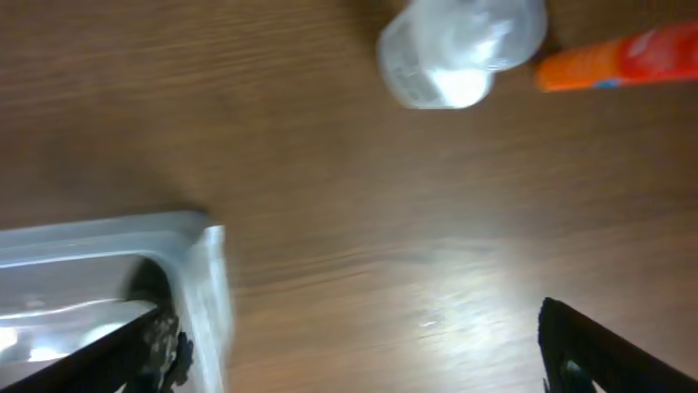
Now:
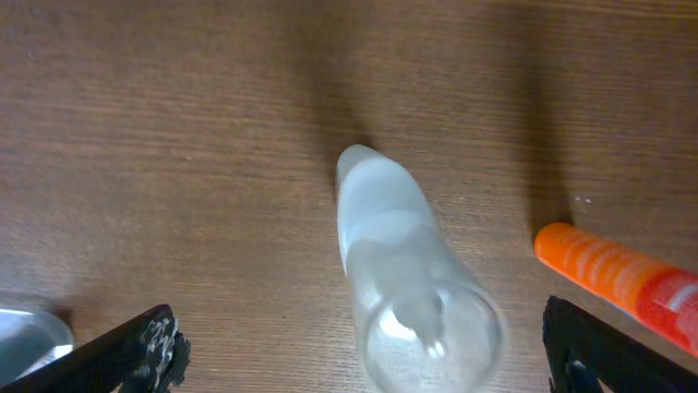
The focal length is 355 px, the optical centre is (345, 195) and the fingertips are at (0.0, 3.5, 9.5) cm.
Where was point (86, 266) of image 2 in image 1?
[209, 171]
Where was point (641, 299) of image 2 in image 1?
[621, 59]
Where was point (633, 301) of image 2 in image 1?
[615, 66]
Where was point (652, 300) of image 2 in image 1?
[629, 55]
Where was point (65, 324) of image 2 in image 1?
[204, 219]
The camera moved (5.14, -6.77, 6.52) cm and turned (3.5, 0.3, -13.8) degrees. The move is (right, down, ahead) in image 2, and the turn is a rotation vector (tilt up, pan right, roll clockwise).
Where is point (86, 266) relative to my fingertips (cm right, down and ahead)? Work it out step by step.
In image 1: (209, 171)
Lens distortion: small
Corrected for the turn = (209, 171) rotated by (-3.5, -0.3, 13.8) degrees = (215, 161)
Disparity in x = 215 − 86 = 129 px
Pixels from centre = 215 − 345 = -130 px
Depth = (focal length × move right − pixels from centre × move ahead) ÷ disparity = (355 × 5.14 − (-130) × 6.52) ÷ 129 = (1824.7 − (-847.6)) ÷ 129 = 2672.3 ÷ 129 = 20.7 cm
Right of the camera ≈ -15.3 cm
Down from the camera ≈ 4.2 cm
Offset = (right, down, depth) − fingertips = (-15.3, 4.2, 20.7) − (0.0, 3.5, 9.5) = (-15.3, 0.7, 11.2) cm
Between the fingers? no
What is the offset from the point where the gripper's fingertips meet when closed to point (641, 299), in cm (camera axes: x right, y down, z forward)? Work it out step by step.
In image 1: (621, 59)
Lens distortion: small
Corrected for the turn = (621, 59) rotated by (-3.5, -0.3, 13.8) degrees = (635, 151)
Disparity in y = 151 − 299 = -148 px
Pixels from centre = 151 − 195 = -44 px
Depth = (focal length × move down − pixels from centre × move ahead) ÷ disparity = (355 × (-6.77) − (-44) × 6.52) ÷ (-148) = (-2403.35 − (-286.88)) ÷ (-148) = -2116.47 ÷ (-148) = 14.3 cm
Right of the camera ≈ 12.1 cm
Down from the camera ≈ 4.3 cm
Offset = (right, down, depth) − fingertips = (12.1, 4.3, 14.3) − (0.0, 3.5, 9.5) = (12.1, 0.8, 4.8) cm
Between the fingers? no
